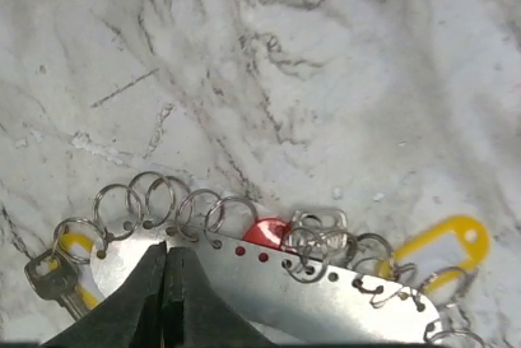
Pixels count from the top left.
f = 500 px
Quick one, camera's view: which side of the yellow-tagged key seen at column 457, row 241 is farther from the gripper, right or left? Right
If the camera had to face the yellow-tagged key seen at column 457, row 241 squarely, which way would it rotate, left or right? Right
